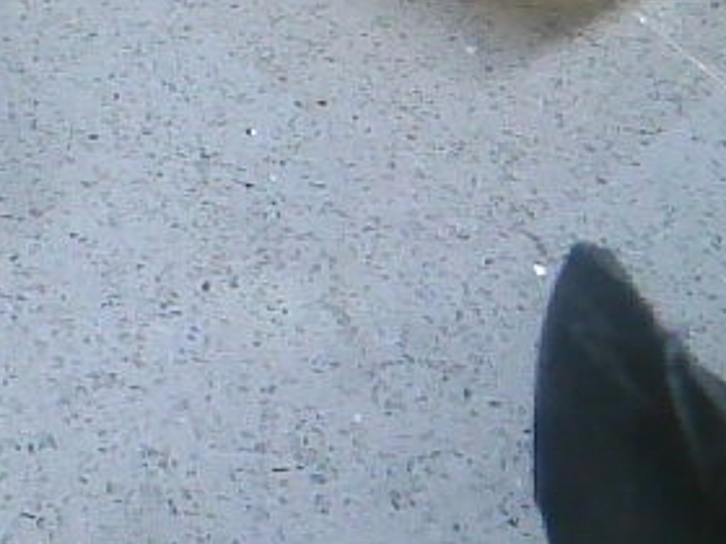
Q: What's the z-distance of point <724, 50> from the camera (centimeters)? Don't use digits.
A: Forty-four centimetres
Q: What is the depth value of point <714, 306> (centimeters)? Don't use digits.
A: Thirty-eight centimetres
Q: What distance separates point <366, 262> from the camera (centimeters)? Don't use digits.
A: Thirty-six centimetres
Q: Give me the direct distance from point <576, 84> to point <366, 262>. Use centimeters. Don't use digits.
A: Eleven centimetres
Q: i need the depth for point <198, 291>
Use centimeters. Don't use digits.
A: Thirty-five centimetres
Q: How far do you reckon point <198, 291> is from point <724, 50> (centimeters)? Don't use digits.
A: Twenty-one centimetres
